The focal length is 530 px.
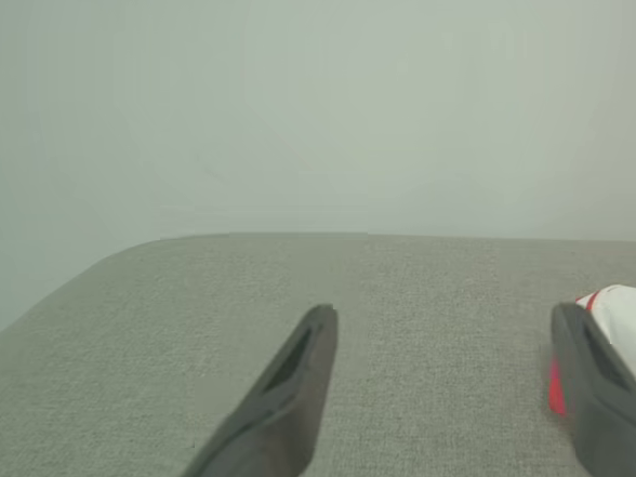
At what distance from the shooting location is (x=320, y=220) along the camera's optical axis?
0.675 metres

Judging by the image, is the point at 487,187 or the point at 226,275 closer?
the point at 226,275

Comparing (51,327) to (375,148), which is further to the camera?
(375,148)

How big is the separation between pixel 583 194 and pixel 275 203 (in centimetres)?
37.3

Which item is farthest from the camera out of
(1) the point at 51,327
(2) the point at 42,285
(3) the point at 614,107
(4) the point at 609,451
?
(2) the point at 42,285

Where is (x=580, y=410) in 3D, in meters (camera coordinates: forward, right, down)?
(0.079, 0.043, 0.029)

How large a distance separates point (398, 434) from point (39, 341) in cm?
26.5

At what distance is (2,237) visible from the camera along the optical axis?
79.0 cm

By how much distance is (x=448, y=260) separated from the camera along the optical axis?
1.342ft

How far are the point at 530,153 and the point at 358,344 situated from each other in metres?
0.384

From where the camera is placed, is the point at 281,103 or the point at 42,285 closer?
the point at 281,103

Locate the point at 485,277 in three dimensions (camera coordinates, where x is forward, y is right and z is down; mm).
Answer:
(376, 122, 28)

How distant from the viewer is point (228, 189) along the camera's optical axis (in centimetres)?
69.0

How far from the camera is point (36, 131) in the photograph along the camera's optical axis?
2.372 ft

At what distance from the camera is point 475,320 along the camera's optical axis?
12.60 inches

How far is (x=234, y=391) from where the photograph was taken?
0.971 feet

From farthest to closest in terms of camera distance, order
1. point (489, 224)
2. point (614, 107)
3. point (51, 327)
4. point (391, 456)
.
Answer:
point (489, 224), point (614, 107), point (51, 327), point (391, 456)

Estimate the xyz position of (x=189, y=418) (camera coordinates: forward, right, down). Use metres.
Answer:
(0.284, -0.066, 0.094)

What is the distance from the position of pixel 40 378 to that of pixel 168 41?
423 millimetres

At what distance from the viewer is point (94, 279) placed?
47.6 centimetres

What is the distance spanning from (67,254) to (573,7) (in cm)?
68.9

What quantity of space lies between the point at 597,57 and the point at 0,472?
23.80 inches

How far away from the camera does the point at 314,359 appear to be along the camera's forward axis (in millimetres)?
97
